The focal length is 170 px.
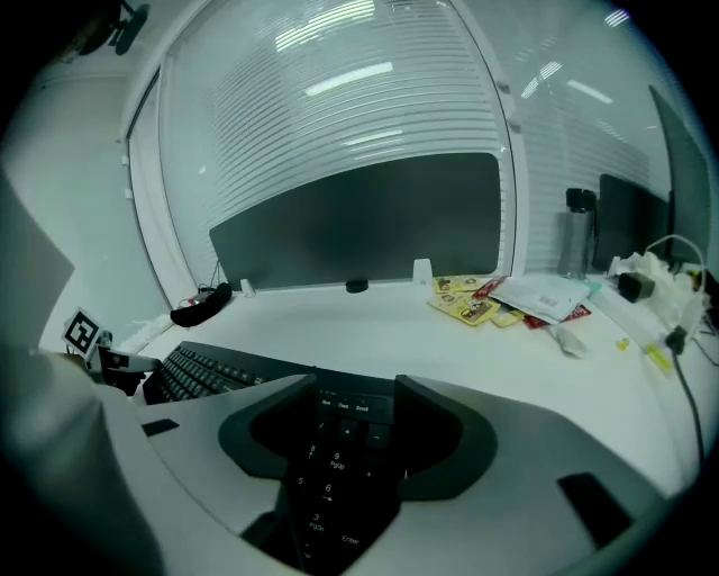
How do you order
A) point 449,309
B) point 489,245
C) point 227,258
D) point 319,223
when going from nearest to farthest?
1. point 449,309
2. point 489,245
3. point 319,223
4. point 227,258

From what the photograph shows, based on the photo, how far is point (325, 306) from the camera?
0.34m

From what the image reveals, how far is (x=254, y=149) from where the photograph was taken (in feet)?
1.03

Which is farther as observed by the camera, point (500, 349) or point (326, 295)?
point (326, 295)

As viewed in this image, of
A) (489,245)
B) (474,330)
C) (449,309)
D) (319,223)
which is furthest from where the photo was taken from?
(319,223)

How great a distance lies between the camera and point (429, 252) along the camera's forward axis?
313 millimetres

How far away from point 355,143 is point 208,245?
2.004 ft

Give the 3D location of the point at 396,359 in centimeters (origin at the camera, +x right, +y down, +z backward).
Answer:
(4.4, 8.2, -19.3)

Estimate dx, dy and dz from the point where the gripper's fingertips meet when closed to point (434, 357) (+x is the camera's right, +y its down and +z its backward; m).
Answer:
(0.095, 0.025, -0.075)

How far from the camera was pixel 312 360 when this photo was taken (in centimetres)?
21.9

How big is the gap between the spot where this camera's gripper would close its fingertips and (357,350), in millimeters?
116

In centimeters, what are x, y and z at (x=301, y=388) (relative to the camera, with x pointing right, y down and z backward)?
(-2.9, 4.9, -7.5)

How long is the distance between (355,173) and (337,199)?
61 millimetres

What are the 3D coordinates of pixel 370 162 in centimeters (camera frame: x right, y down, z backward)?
(2.2, -25.0, -28.4)

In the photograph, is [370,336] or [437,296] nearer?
[370,336]

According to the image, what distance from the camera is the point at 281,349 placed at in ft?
0.82

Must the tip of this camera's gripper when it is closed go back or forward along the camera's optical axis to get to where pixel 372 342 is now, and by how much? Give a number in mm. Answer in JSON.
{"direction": "forward", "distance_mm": 121}

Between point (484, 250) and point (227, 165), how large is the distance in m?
0.68

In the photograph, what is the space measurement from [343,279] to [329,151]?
0.28 metres

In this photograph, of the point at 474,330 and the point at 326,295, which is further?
the point at 326,295

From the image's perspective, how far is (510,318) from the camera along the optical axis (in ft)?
0.61

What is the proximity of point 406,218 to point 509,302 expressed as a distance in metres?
0.22

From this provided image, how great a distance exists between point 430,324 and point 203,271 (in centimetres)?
85.0

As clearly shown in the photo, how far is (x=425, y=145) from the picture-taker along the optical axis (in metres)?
0.24

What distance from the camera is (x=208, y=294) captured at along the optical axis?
0.51 meters

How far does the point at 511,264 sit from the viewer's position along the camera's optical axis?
0.28 m

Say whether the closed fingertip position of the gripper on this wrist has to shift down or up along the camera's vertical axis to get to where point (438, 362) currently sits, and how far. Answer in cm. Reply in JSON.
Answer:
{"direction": "down", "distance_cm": 2.8}
